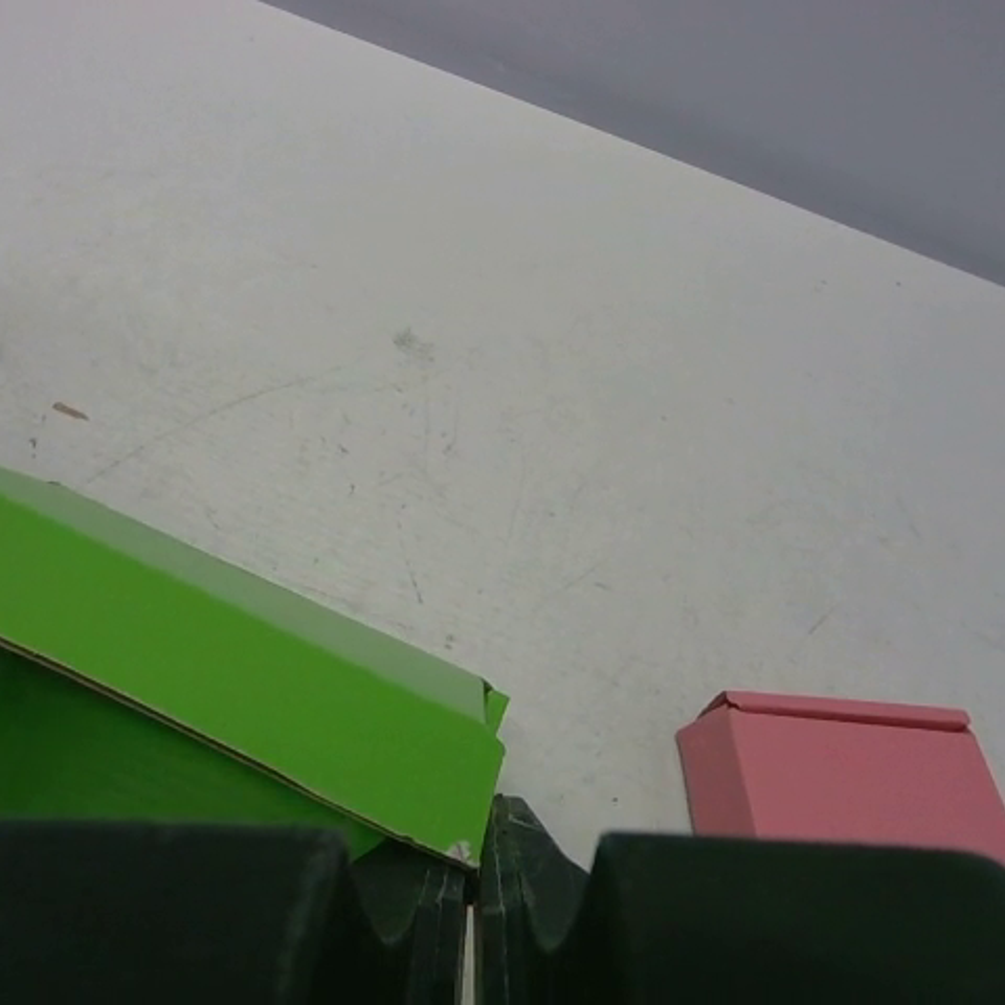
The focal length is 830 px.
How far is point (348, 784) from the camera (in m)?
0.099
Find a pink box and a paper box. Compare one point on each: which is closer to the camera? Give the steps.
Pink box: at (777, 765), depth ≈ 21.2 cm
Paper box: at (80, 668), depth ≈ 10.0 cm
Depths: 10.0 < 21.2
Closer to the camera: paper box
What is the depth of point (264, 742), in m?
0.100
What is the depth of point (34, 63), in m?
0.406
